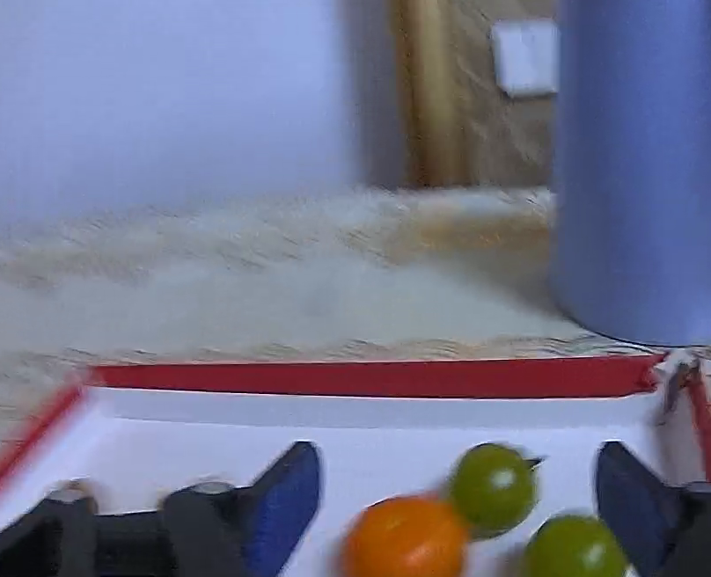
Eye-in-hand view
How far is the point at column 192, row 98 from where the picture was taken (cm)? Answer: 94.9 cm
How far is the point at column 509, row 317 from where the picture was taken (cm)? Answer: 39.2 cm
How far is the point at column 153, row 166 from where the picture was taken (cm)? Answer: 99.3 cm
